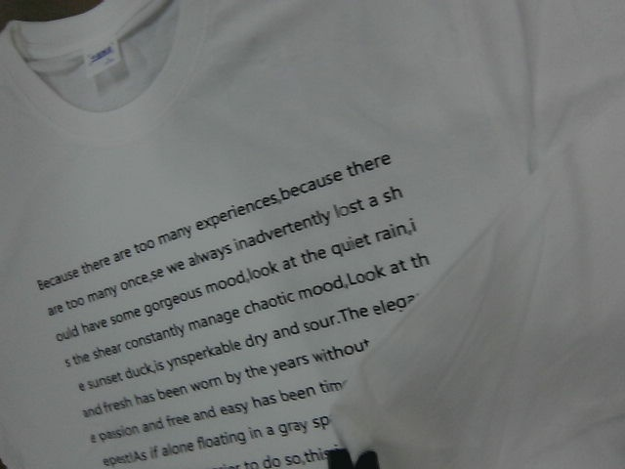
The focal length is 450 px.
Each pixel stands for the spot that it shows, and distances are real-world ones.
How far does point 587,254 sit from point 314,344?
178mm

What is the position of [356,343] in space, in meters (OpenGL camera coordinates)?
(0.029, -0.074, -0.304)

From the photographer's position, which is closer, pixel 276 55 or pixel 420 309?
pixel 420 309

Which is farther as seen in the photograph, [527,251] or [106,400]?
[106,400]

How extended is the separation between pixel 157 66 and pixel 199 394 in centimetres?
24.6

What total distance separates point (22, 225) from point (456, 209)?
345 mm

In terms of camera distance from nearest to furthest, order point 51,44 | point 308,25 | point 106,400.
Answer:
point 308,25, point 51,44, point 106,400

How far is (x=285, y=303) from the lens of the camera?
0.318 metres

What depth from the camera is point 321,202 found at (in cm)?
30.2

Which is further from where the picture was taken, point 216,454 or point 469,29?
point 216,454

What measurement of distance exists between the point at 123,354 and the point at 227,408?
9.6 cm

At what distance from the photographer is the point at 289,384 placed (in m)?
0.325

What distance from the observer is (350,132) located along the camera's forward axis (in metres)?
0.291

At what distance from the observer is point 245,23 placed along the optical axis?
0.303 metres

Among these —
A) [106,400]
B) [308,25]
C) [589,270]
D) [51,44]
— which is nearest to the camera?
[589,270]

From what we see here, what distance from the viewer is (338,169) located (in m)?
0.296

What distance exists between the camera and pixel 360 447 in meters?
0.172

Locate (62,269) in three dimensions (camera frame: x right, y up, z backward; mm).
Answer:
(-206, -30, -370)

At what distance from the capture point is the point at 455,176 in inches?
10.76

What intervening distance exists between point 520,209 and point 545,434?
0.447ft

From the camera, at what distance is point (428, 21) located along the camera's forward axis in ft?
0.882

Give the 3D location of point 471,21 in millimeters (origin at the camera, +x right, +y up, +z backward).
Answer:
(91, 122, -261)

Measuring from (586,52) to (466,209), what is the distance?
108 mm
